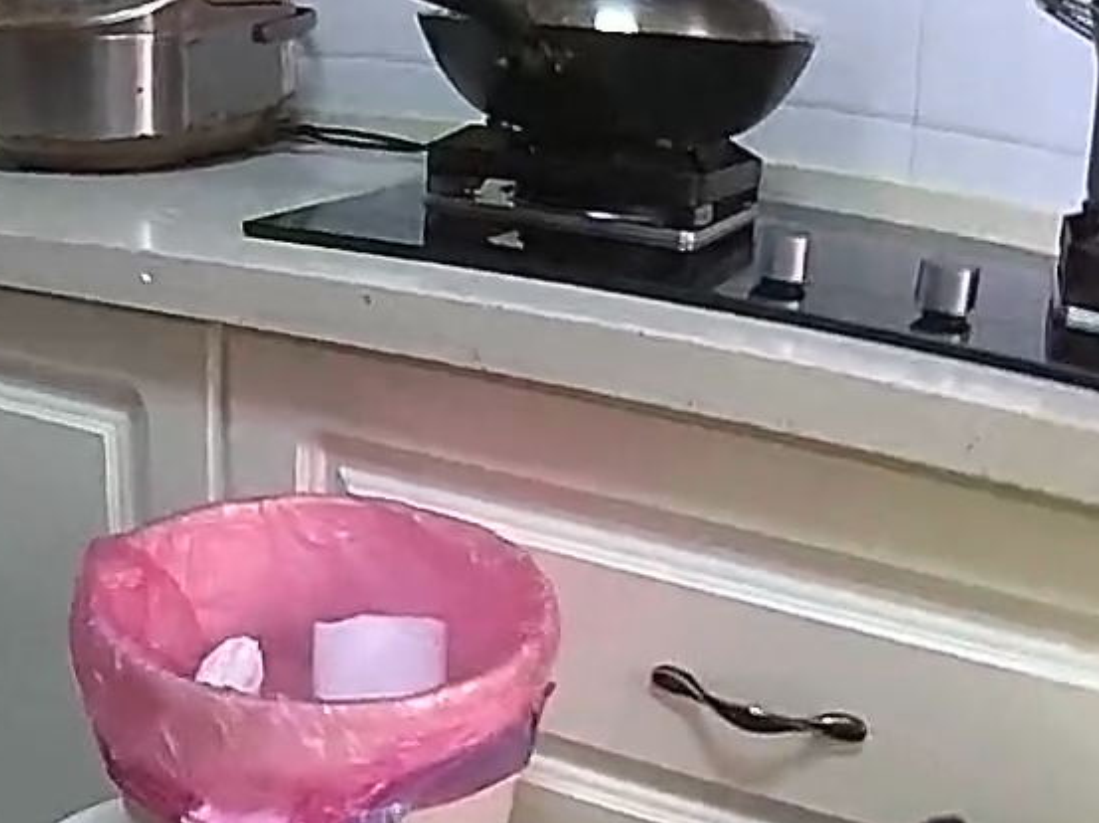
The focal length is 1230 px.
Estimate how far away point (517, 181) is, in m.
0.92
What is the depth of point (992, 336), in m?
0.64
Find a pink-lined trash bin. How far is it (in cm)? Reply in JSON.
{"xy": [380, 780], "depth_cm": 53.1}
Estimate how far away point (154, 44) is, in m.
1.05
